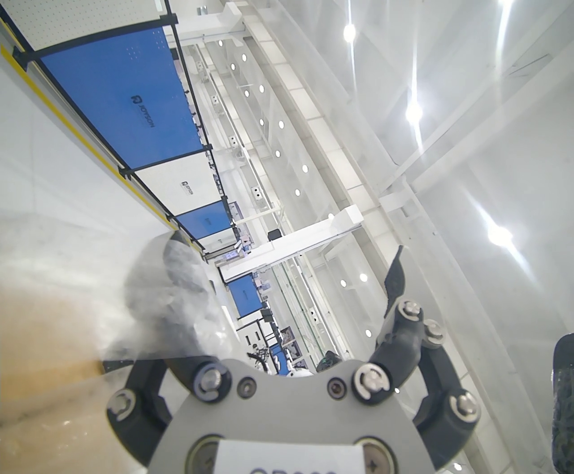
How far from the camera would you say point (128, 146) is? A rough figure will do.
223 cm

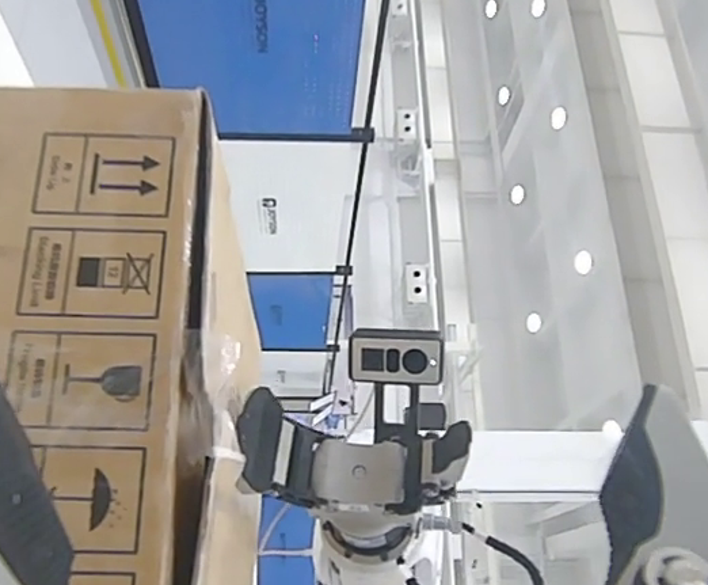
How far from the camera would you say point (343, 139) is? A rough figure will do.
326 cm

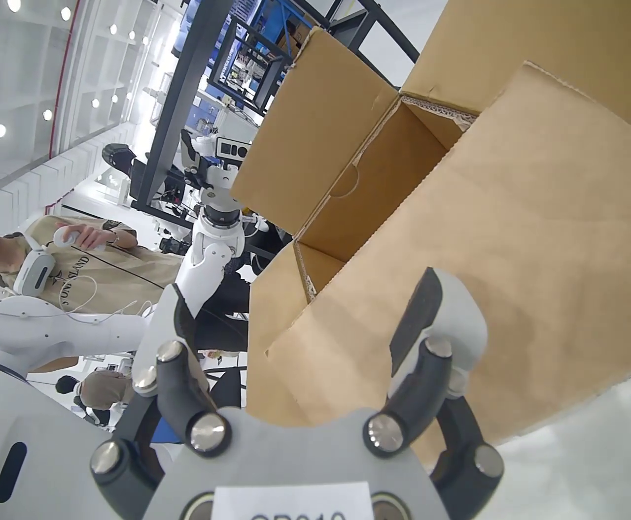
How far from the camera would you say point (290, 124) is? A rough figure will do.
29 cm

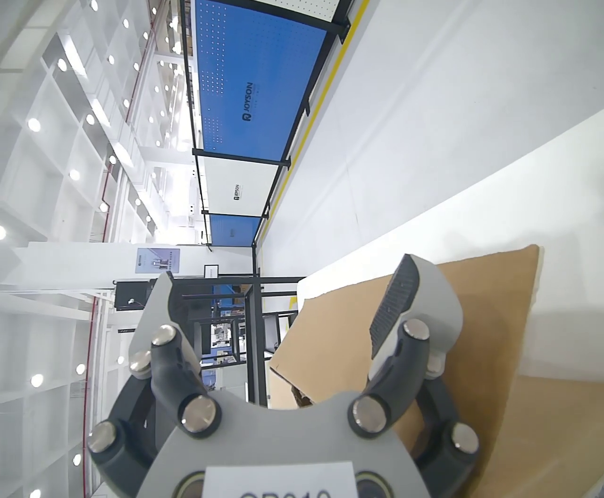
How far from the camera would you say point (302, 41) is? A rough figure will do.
168 cm

